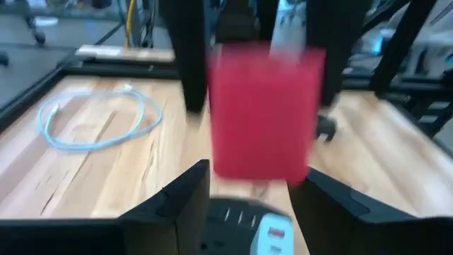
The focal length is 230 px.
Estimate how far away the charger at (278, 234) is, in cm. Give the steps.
Actual span ~ 3.1 cm
Endpoints: (255, 234), (293, 234)
Span in pixels = 293 - 255 = 38 px
Distance from the camera = focal length * actual span / span in pixels = 230 * 3.1 / 38 = 18.8 cm
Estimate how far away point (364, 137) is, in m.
0.425
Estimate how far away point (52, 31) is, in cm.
288.4
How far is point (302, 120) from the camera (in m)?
0.072
